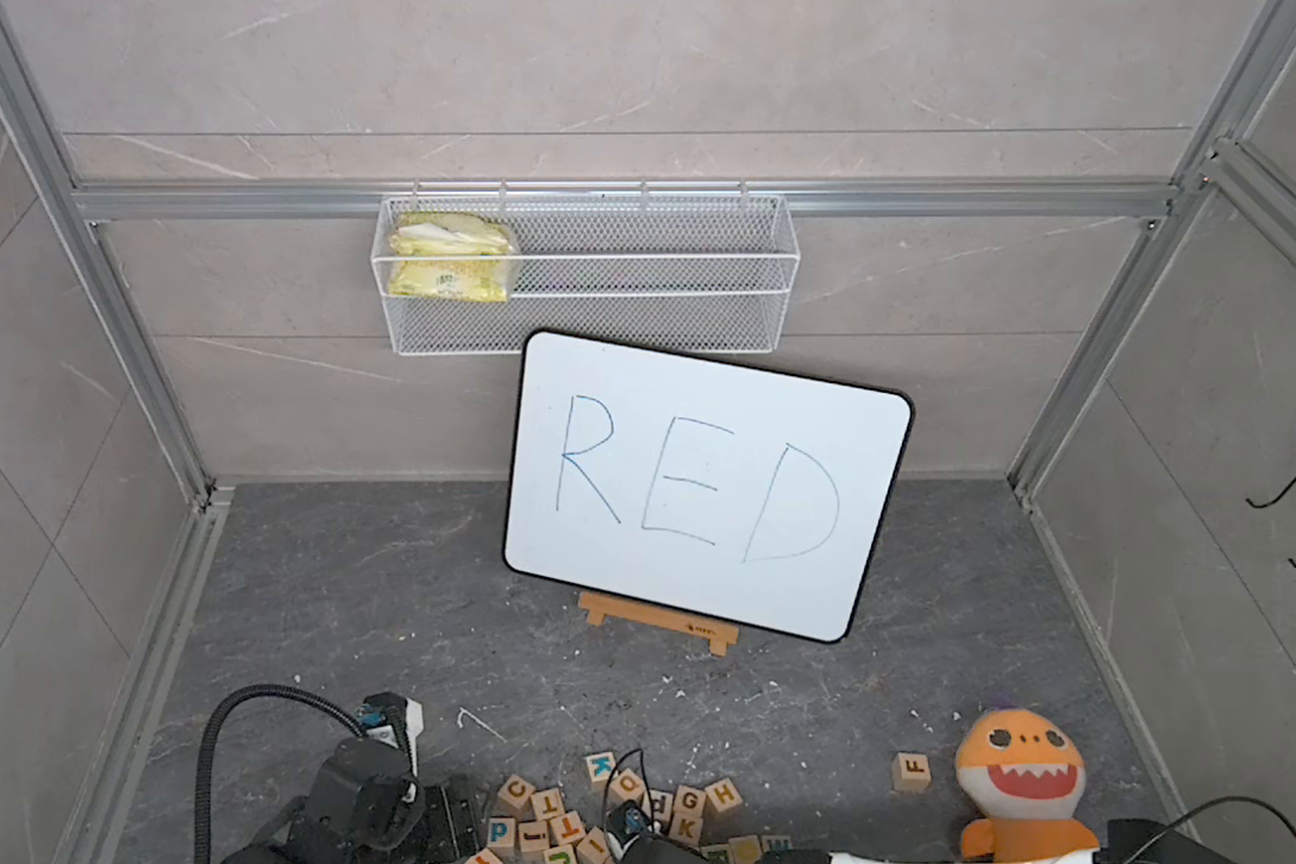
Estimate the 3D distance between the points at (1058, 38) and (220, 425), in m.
1.066
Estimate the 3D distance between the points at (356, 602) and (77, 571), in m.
0.312
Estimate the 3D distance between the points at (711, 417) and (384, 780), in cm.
51.9
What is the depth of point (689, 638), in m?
1.047
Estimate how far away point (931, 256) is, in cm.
100.7
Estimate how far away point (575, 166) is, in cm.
92.6
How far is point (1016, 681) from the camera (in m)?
1.034
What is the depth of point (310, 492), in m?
1.226
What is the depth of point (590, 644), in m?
1.059
